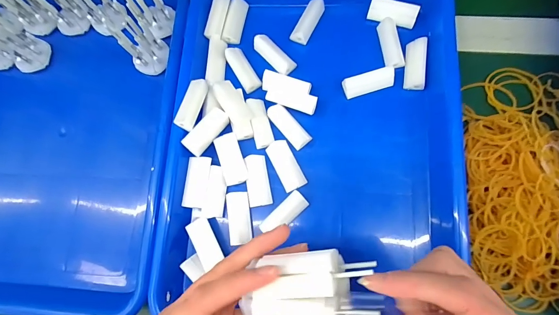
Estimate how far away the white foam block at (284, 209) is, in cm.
26.7
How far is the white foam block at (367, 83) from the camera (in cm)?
28.2
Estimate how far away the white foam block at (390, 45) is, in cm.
28.7
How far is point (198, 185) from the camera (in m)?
0.268
